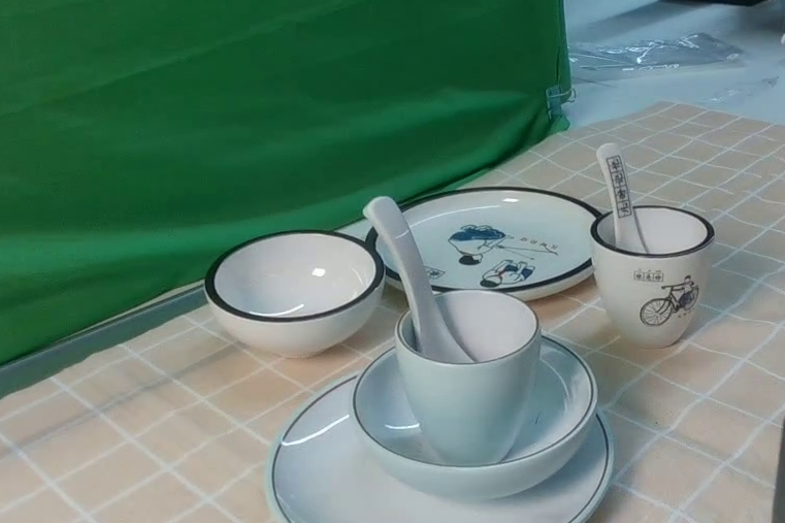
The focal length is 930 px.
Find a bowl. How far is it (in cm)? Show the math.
Pixel: (293, 285)
Opposite edges: (206, 294), (381, 294)
Size in the image = 381 - 206 = 175 px
Physical size ≈ 10.8 cm
Distance = focal length * physical size / size in the image = 930 * 10.8 / 175 = 57.4 cm
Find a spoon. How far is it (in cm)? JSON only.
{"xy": [439, 347], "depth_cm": 48.0}
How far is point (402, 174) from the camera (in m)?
0.836
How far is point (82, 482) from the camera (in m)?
0.504
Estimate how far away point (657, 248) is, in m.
0.616
